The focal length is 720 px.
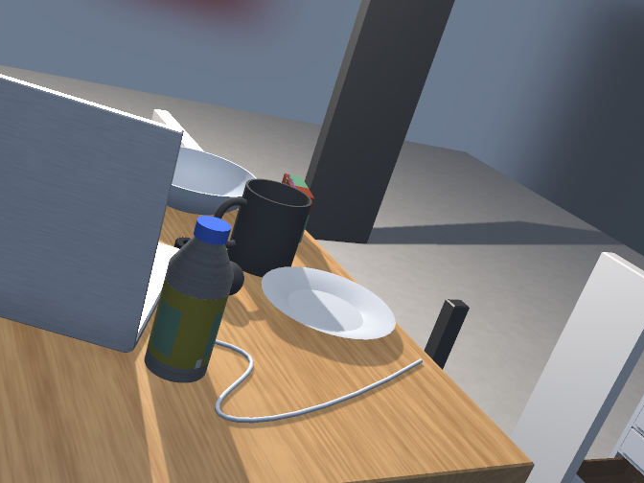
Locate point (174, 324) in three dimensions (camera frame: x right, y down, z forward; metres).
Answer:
(-0.127, 0.071, 0.617)

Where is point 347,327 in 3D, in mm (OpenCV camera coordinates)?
(29, 99, 832)

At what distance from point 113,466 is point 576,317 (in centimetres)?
170.7

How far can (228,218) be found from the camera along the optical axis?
1042mm

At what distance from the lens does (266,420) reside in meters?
0.625

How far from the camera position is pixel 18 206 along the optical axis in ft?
1.938

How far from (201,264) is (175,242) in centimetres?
28.2

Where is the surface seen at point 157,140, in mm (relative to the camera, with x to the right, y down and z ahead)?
(-128, -79, 559)

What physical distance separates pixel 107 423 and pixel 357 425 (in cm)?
22.9

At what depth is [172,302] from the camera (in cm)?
61.3

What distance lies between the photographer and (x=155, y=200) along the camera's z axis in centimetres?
58.2

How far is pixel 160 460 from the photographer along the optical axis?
54.1cm

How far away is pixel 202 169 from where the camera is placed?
3.665 feet

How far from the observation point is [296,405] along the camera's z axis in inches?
26.13

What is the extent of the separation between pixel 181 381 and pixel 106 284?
0.358 feet

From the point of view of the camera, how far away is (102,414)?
56.8 centimetres
